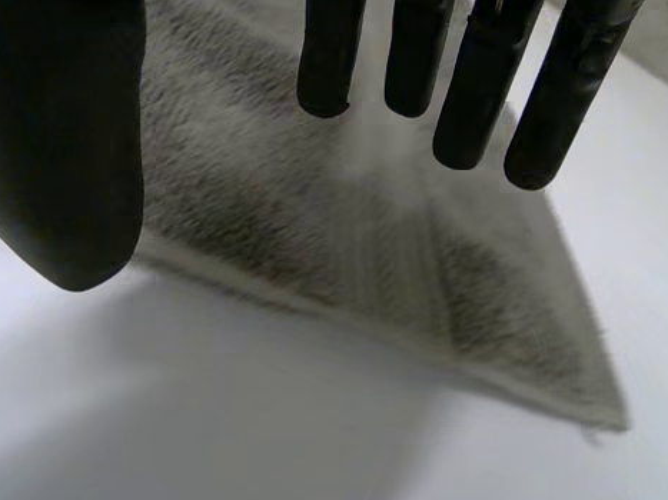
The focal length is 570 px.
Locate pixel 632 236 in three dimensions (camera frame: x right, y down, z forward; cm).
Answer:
(18.7, -0.8, 35.0)

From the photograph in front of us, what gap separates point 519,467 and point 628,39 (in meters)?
0.55

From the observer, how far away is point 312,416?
0.20 m

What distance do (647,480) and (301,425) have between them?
5.76 inches

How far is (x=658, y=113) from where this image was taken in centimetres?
51.3

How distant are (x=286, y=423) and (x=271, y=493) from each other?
23 mm

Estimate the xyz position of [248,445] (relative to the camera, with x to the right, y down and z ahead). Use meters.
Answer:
(-0.028, 0.063, 0.185)

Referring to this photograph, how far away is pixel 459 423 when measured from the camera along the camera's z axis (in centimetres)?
21.4

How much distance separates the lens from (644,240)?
35.1cm

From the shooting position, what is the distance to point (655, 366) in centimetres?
27.6

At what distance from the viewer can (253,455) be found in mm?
183

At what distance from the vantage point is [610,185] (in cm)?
38.5

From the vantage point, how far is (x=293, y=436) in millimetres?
191

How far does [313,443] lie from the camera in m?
0.19

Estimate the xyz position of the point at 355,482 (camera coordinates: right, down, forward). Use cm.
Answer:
(0.7, 7.7, 18.8)

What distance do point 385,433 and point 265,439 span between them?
43mm
